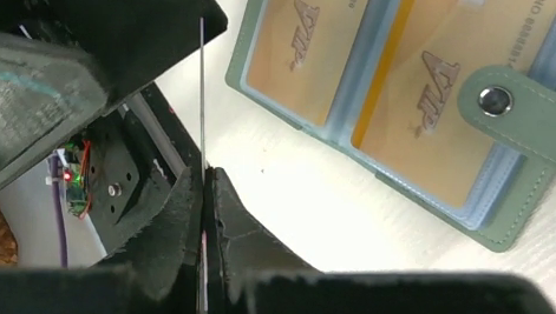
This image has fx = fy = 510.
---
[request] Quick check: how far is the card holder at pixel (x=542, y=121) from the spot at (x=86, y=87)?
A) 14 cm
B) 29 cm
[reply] A) 14 cm
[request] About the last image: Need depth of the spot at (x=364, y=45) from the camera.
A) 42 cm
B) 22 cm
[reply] B) 22 cm
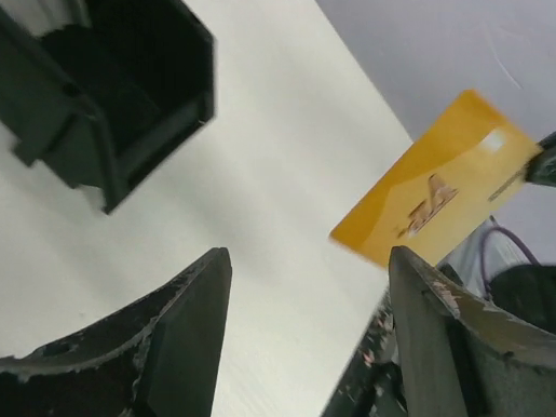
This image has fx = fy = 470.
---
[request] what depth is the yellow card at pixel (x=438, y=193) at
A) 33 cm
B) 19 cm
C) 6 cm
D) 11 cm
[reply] B) 19 cm
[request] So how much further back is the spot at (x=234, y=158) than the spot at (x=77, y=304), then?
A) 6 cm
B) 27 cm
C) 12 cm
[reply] C) 12 cm
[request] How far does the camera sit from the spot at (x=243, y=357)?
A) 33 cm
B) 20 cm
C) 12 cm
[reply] A) 33 cm
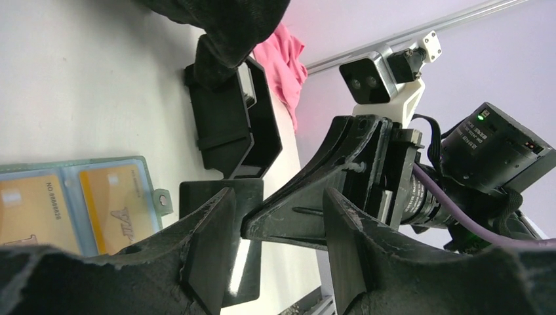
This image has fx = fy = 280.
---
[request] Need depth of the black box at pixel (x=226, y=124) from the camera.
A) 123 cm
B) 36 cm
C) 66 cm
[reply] B) 36 cm
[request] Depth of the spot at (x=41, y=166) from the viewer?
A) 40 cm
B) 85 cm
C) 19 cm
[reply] C) 19 cm
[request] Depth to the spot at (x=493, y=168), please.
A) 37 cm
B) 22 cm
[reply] B) 22 cm
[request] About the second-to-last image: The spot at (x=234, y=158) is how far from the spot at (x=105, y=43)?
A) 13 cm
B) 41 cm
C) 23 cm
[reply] A) 13 cm
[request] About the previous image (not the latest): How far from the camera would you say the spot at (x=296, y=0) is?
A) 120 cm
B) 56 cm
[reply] B) 56 cm
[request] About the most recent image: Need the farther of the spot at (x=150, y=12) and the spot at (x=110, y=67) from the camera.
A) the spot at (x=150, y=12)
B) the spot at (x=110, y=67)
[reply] A) the spot at (x=150, y=12)
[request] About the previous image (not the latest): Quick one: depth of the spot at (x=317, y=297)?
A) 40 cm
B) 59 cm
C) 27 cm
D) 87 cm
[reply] A) 40 cm
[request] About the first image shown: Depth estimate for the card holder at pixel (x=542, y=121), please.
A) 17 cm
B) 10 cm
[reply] A) 17 cm
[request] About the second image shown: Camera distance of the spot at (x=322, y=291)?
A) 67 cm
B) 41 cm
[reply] B) 41 cm
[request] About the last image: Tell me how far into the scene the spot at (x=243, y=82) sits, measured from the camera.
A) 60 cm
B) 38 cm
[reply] B) 38 cm
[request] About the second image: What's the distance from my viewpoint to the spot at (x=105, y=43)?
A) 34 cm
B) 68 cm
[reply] A) 34 cm
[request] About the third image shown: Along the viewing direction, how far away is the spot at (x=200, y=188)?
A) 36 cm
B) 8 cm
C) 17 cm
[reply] C) 17 cm
